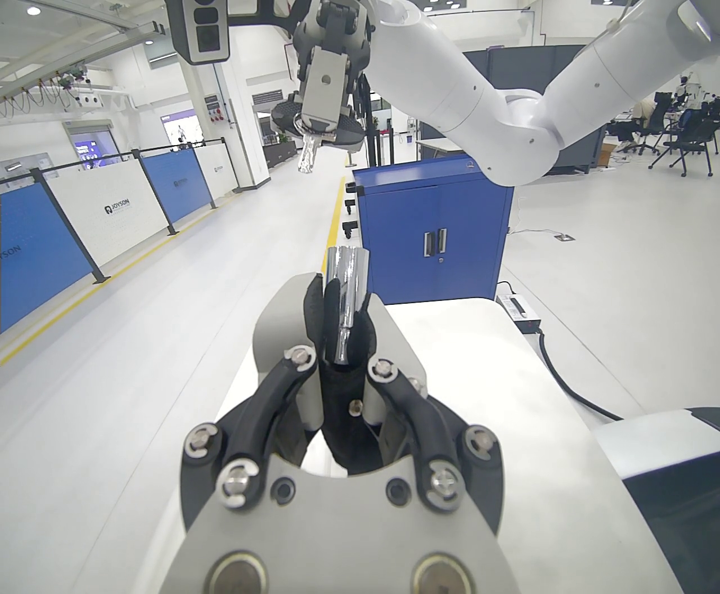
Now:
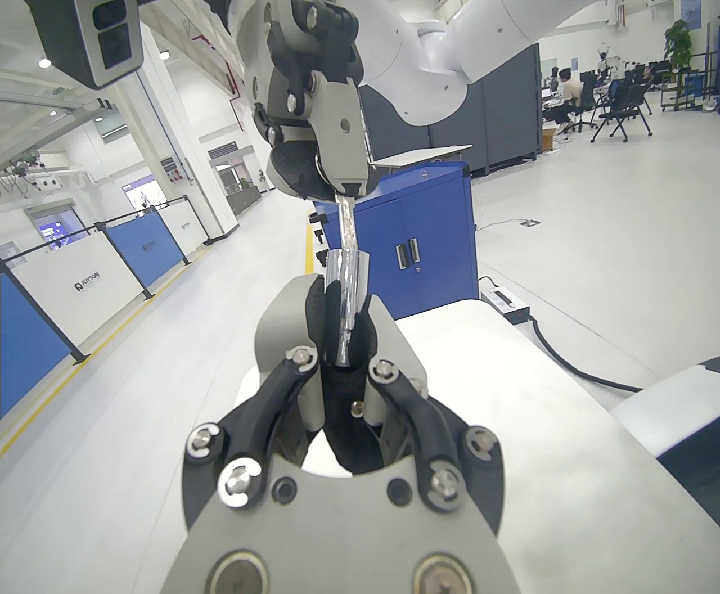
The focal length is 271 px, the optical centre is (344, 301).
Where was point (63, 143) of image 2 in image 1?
[110, 62]
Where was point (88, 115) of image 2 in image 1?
[140, 37]
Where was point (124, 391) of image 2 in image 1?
[139, 317]
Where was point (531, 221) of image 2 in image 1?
[566, 236]
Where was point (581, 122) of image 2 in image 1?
[644, 145]
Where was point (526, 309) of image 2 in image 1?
[537, 322]
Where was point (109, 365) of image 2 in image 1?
[128, 291]
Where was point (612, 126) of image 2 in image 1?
[674, 156]
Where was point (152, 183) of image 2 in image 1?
[192, 119]
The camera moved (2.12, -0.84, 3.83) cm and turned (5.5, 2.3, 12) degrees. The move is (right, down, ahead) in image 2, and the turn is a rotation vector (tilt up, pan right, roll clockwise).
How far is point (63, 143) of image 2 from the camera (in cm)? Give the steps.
Same point in image 1: (110, 62)
Lens distortion: too large to triangulate
Depth by eye ~ 481.9 cm
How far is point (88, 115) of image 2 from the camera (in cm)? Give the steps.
Same point in image 1: (140, 37)
Lens distortion: too large to triangulate
Depth by eye ~ 442.3 cm
